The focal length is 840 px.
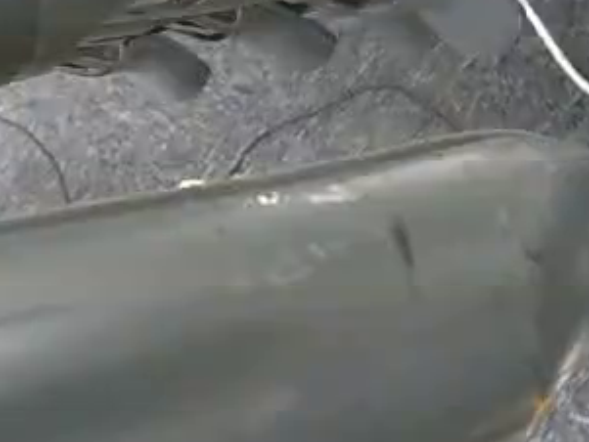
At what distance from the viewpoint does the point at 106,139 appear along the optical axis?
1026mm

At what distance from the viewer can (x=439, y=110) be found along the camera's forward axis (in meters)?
0.804

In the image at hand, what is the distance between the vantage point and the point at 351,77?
34.50 inches

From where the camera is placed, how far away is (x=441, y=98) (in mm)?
807

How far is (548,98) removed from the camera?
0.749 metres
